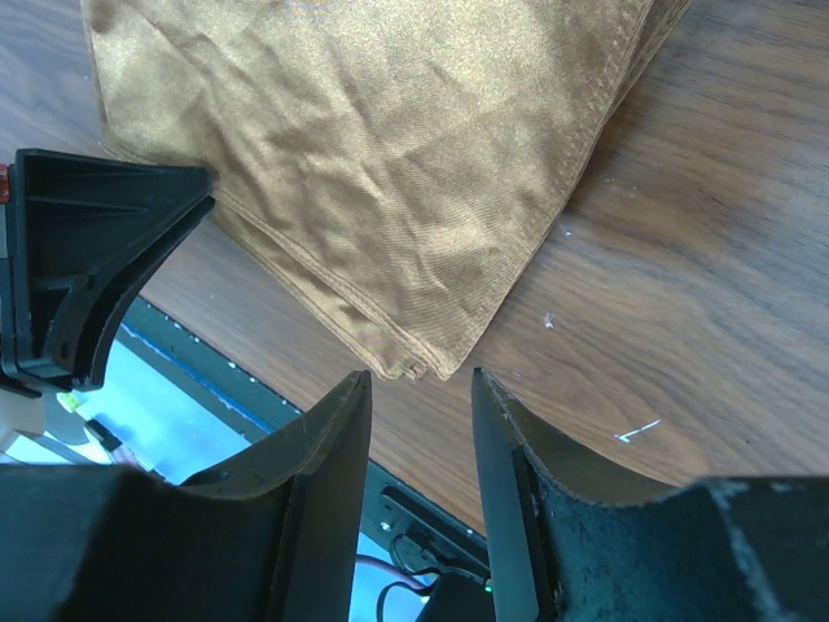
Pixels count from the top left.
Operator: If the end effector travels 3 inches straight along where it's pointed, does it stop short of the cloth at (395, 148)? (yes/no)
Robot: Yes.
Operator: Which side of the fingers is the cloth at (395, 148) on, and how far over?
Robot: Left: 0.4 inches.
